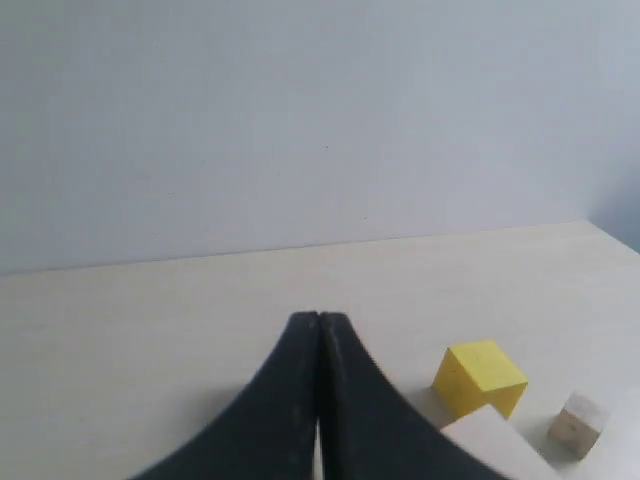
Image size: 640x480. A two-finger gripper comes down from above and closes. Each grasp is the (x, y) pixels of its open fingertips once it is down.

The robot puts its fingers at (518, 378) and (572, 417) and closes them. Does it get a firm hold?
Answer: No

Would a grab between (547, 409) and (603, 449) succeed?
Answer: Yes

